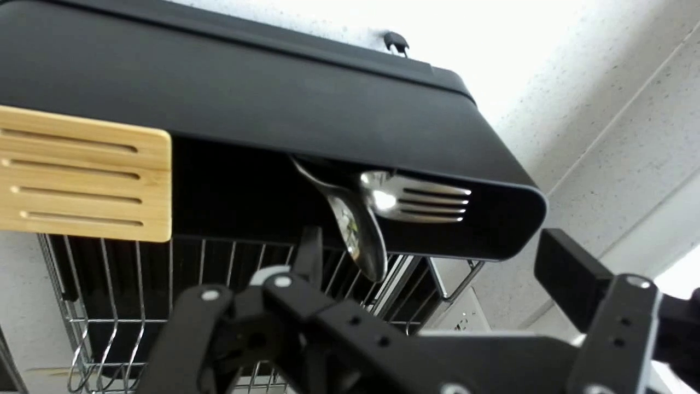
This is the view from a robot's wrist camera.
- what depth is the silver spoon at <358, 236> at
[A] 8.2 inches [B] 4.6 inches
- A
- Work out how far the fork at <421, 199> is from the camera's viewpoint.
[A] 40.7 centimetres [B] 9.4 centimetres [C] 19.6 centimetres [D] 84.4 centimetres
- C
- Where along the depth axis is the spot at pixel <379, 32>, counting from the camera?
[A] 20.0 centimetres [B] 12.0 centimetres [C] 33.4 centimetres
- C
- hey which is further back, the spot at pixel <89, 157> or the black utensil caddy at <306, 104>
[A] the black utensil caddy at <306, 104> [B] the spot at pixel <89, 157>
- A
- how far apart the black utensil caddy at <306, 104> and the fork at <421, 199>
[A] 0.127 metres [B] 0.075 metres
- B
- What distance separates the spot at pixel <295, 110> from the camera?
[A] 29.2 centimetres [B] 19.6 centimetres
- B
